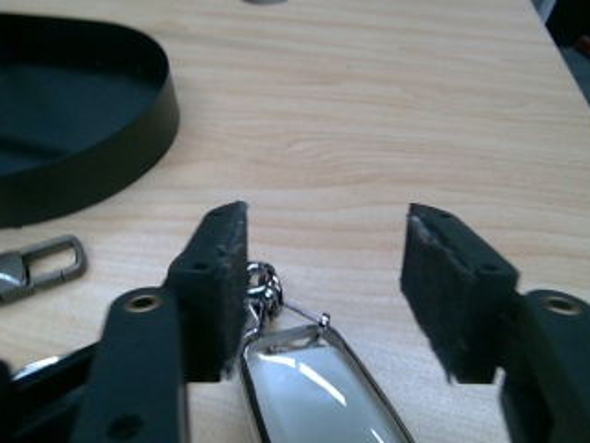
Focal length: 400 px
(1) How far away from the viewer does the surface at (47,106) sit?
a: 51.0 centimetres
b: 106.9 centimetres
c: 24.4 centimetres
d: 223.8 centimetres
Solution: c
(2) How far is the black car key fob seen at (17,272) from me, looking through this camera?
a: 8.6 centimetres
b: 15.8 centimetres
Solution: b
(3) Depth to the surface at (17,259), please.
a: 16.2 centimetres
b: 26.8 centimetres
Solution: a
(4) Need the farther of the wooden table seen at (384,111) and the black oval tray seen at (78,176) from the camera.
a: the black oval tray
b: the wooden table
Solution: b
